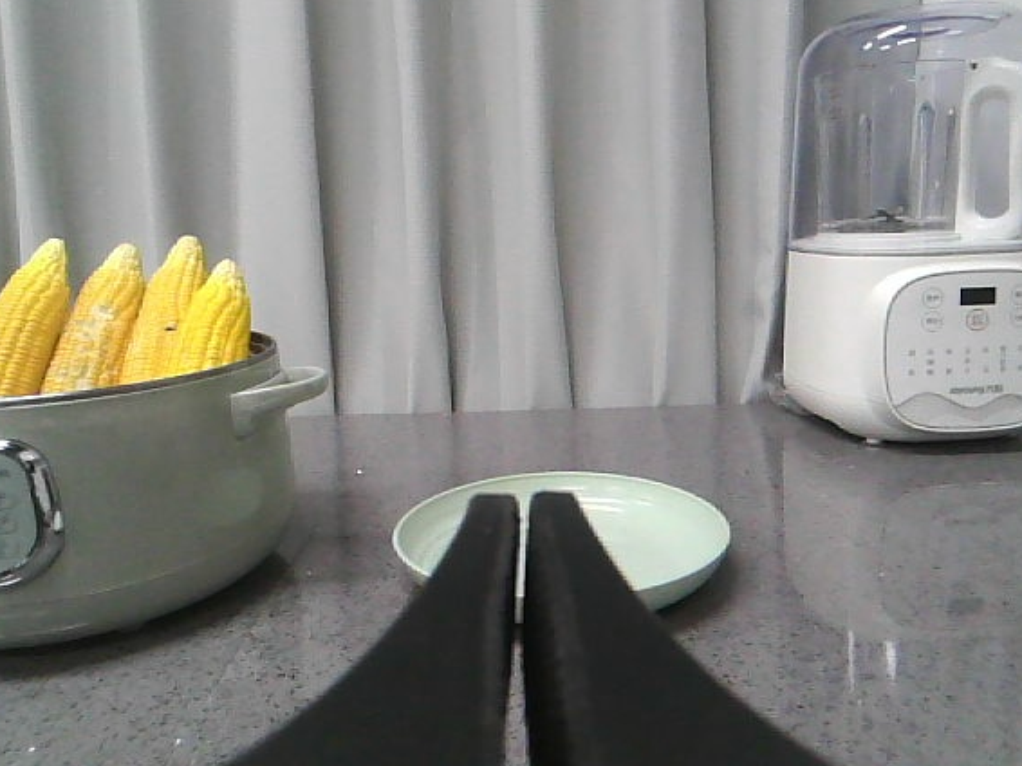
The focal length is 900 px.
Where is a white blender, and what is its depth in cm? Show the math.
Position in the image: (925, 335)
Edges: (922, 6), (922, 439)
Apparent size = 439 - 6 = 433 px
True size: about 35.5 cm
Distance = focal length * true size / apparent size = 900 * 35.5 / 433 = 73.8 cm
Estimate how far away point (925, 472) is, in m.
0.70
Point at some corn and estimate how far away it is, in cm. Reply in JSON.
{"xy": [9, 353], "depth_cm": 55.9}
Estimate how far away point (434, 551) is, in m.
0.54
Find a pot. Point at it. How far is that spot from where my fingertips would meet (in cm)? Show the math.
Where the fingertips would meet: at (525, 560), depth: about 12.0 cm
Pot: at (105, 508), depth: about 43.7 cm
Forward = object depth - fingertip depth = 43.7 - 12.0 = 31.7 cm
Right of the fingertips: about -20.2 cm
Down from the fingertips: about 5.3 cm
Straight-line distance = sqrt(forward^2 + right^2 + down^2) = sqrt(31.7^2 + (-20.2)^2 + 5.3^2) = 38.0 cm
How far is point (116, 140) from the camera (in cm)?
91.4
